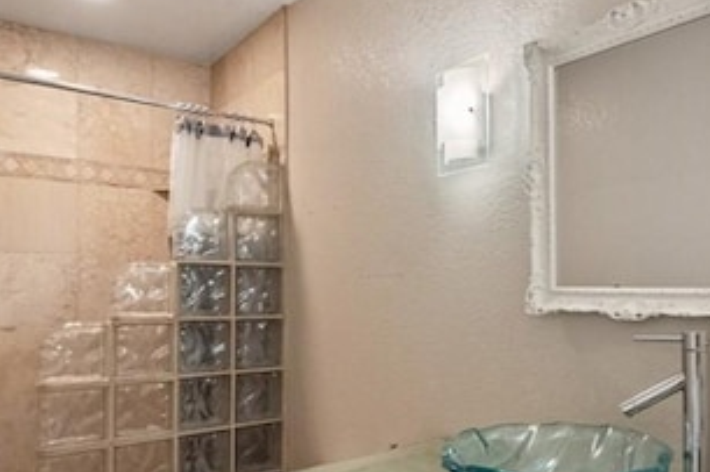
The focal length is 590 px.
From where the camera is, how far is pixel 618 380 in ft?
3.57

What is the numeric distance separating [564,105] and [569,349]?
53 cm

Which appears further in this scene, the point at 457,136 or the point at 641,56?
the point at 457,136

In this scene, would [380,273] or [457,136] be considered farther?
[380,273]

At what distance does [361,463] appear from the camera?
1349mm

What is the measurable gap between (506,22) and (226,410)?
62.4 inches

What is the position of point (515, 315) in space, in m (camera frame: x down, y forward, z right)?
(0.19, 1.32, 0.38)

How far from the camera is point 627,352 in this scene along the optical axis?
108cm

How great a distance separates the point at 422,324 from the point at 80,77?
6.48 ft

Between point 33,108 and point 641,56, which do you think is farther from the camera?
point 33,108

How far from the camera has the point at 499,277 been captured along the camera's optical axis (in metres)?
1.38

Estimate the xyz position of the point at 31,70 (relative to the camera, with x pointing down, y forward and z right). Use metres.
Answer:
(-0.65, 2.70, -1.28)

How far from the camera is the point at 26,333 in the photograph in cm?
262

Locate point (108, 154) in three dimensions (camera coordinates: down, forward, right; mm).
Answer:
(-336, 2811, -1039)

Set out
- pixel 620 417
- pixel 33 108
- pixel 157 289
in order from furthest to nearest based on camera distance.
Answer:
1. pixel 33 108
2. pixel 157 289
3. pixel 620 417

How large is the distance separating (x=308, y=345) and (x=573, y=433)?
1.20m

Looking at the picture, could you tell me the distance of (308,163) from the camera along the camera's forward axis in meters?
2.20

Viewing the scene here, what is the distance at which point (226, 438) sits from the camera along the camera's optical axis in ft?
7.06

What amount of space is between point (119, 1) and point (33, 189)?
2.78 ft

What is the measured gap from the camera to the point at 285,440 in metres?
2.24

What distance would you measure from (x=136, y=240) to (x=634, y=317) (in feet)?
7.70

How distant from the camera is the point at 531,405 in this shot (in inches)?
49.6

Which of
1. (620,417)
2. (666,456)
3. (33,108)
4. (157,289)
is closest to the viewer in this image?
(666,456)
